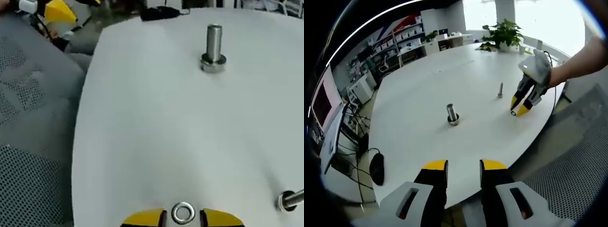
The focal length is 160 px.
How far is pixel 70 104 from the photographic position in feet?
0.766

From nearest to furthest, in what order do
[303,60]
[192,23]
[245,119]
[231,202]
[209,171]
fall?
[231,202] → [209,171] → [245,119] → [303,60] → [192,23]

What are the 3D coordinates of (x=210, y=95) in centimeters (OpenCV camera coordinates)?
(6.8, -2.2, 18.3)

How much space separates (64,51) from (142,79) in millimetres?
907

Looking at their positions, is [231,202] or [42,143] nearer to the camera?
[231,202]

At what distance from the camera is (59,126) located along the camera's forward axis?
204mm

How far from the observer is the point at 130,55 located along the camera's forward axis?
287 mm

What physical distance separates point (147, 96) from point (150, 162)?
8.7 cm

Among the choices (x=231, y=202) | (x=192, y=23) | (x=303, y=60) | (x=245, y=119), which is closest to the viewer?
(x=231, y=202)

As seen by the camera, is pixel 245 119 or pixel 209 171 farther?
pixel 245 119

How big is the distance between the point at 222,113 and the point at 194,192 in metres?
0.090

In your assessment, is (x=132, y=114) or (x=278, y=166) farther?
(x=132, y=114)

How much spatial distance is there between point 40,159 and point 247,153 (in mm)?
232

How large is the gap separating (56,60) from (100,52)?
11.3 centimetres

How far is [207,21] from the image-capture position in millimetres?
362

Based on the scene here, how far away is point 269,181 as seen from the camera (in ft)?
0.347

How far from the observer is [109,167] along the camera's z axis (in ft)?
0.491

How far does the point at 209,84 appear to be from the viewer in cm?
19.5

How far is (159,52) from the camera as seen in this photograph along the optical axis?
10.75 inches

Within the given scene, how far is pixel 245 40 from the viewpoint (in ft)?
0.886

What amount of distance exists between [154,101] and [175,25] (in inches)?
10.64

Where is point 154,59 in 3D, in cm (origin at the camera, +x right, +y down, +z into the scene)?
(0.2, -8.9, 25.8)

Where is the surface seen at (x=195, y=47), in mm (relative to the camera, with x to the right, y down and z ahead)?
(72, -120, 265)
